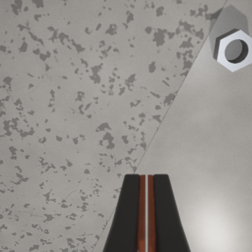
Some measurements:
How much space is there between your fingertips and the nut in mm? 92mm.
